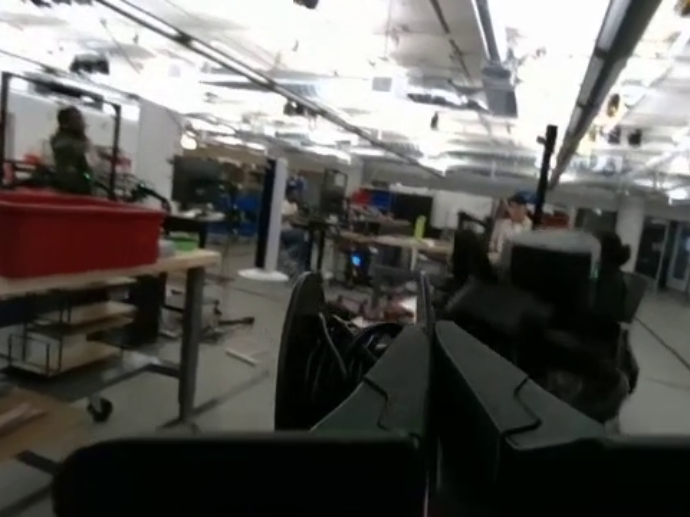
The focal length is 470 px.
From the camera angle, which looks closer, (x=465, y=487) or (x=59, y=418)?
(x=465, y=487)

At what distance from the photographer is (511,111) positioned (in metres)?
5.304

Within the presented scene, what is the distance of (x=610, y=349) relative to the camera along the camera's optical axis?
27.1cm

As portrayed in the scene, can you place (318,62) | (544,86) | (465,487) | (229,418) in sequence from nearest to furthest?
(465,487)
(229,418)
(544,86)
(318,62)

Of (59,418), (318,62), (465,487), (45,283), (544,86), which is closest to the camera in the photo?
(465,487)

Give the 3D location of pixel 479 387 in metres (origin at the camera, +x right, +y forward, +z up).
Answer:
(0.021, 0.071, -0.020)

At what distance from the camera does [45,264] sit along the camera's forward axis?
139.8 centimetres

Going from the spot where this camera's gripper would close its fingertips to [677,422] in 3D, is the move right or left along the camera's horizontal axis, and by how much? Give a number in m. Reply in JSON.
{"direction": "right", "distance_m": 2.377}

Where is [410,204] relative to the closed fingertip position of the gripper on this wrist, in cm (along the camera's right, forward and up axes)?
(81.3, 571.2, 69.6)

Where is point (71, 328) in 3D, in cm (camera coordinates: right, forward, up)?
(-118.0, 212.1, -30.3)

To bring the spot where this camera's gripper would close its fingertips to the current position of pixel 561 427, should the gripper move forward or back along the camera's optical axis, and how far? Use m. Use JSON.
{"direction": "back", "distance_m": 0.052}

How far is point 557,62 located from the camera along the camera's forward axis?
166.47 inches

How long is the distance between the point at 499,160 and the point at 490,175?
0.705ft

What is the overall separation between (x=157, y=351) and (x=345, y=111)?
3788mm

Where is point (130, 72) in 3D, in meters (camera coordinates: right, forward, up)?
(-2.476, 5.637, 2.161)

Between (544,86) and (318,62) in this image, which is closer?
(544,86)

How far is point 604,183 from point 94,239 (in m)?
5.693

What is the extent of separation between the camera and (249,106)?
19.492 feet

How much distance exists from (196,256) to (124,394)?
49.49 inches

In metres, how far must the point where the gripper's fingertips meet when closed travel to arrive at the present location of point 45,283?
1.557

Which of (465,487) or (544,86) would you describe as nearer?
(465,487)

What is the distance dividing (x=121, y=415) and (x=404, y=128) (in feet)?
14.817

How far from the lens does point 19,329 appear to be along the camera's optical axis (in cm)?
212.4

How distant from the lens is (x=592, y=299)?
27.0 cm

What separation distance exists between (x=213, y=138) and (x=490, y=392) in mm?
6183

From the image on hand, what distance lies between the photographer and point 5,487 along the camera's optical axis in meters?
1.946

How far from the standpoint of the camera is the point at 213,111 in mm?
5941
